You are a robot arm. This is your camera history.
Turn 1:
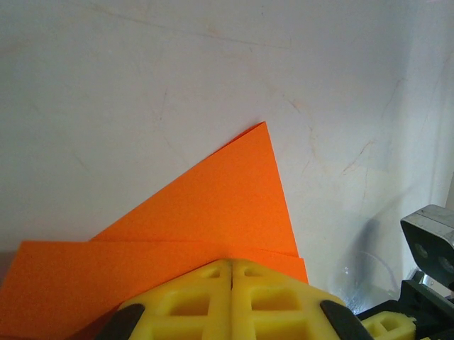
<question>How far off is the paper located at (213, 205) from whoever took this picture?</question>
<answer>Depth: 85 mm.</answer>
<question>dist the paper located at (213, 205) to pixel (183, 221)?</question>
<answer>They're about 11 mm apart.</answer>
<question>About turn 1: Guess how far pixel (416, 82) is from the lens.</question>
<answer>Somewhere near 211 mm.</answer>
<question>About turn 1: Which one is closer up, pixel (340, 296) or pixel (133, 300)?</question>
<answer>Closer: pixel (133, 300)</answer>
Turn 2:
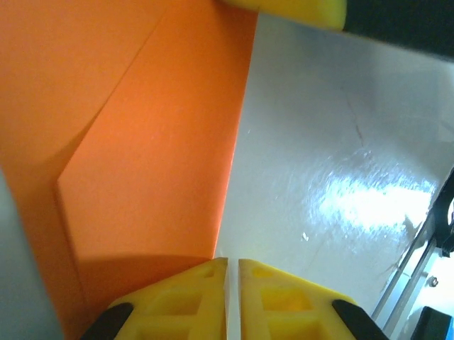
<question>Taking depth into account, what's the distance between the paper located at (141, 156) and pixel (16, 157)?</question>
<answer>Close to 26 mm.</answer>
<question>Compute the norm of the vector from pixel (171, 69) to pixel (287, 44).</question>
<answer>Roughly 47 mm.</answer>
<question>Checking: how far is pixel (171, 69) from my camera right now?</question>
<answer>Somewhere near 73 mm.</answer>
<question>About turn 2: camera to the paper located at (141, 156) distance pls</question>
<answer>Somewhere near 72 mm.</answer>
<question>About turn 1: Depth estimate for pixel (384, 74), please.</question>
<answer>Somewhere near 161 mm.</answer>
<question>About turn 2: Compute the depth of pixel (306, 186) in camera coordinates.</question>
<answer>Maybe 118 mm.</answer>
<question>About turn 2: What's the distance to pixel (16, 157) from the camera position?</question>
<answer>55 mm, roughly.</answer>
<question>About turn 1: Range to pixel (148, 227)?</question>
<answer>Maybe 70 mm.</answer>
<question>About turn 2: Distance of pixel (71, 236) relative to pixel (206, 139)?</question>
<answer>Just about 43 mm.</answer>
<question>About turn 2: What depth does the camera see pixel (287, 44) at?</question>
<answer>The camera is 98 mm from pixel (287, 44).</answer>
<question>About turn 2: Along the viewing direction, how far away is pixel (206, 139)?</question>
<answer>I'd say 83 mm.</answer>
